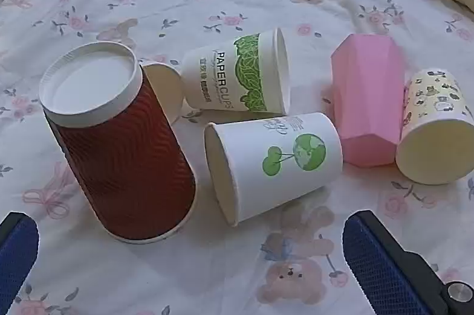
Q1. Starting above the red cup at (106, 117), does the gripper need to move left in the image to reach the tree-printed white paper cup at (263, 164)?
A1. No

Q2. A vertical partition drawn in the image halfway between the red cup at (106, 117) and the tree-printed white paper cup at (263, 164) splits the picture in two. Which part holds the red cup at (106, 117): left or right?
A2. Left

